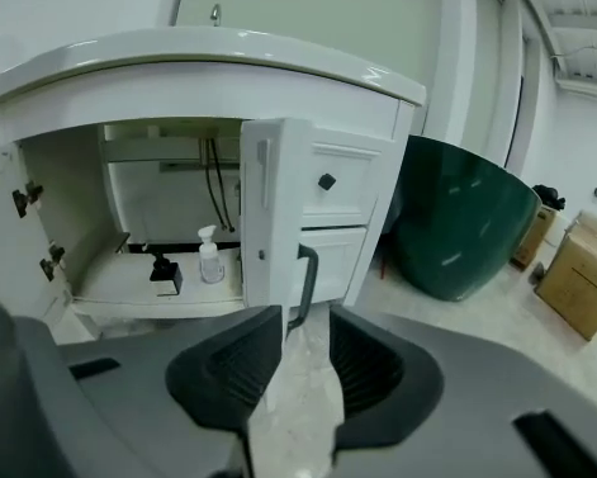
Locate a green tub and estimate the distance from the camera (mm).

(460, 221), 549 millimeters

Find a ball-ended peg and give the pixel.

no ball-ended peg in this image

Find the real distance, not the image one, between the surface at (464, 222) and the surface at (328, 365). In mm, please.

approx. 668 millimeters

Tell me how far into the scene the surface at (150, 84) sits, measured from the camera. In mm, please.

approx. 197 millimeters

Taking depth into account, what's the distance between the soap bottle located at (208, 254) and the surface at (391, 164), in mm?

approx. 510 millimeters

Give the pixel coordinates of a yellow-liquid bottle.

no yellow-liquid bottle in view

